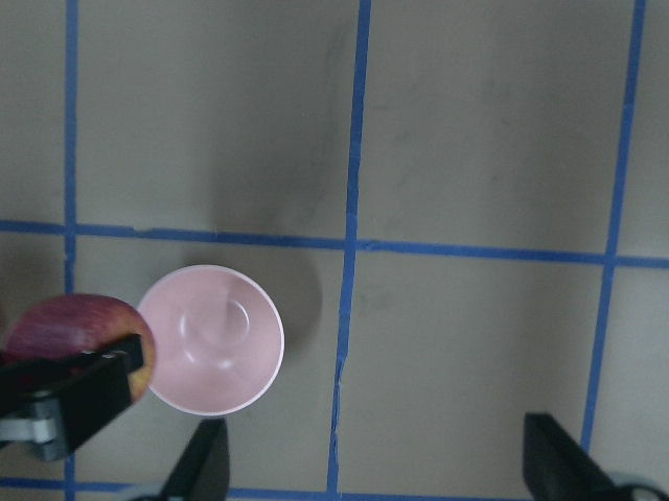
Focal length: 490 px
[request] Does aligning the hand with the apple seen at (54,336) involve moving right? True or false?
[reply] false
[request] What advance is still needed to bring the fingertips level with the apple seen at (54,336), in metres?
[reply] approx. 0.127 metres
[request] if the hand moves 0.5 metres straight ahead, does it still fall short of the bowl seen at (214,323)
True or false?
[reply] false
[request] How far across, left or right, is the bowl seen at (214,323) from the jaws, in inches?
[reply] 4.8 inches to the left
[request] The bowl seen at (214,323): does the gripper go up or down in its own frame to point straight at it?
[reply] down
